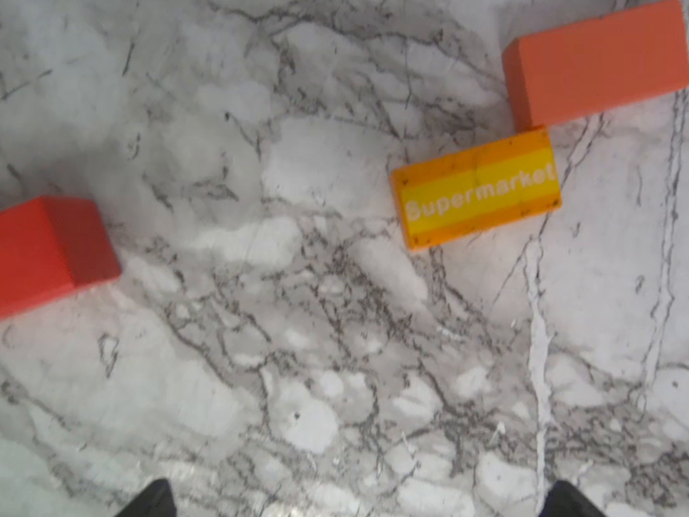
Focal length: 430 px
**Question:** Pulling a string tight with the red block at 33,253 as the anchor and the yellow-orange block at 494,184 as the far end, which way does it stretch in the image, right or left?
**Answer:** Right.

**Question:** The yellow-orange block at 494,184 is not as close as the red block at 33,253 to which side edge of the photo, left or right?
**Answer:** Left.

